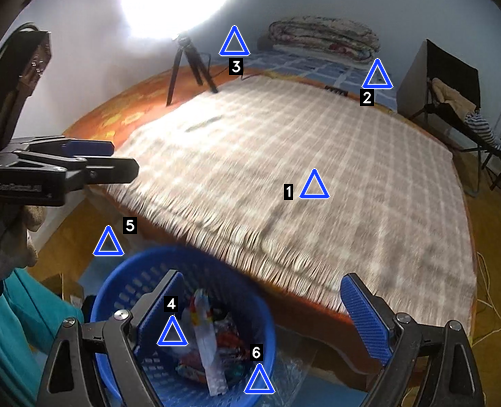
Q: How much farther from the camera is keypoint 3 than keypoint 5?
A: About 19.2 inches
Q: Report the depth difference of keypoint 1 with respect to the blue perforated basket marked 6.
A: About 4.2 inches
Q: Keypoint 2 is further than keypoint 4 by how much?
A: About 27.7 inches
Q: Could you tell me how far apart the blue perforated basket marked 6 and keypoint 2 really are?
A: About 65.1 inches
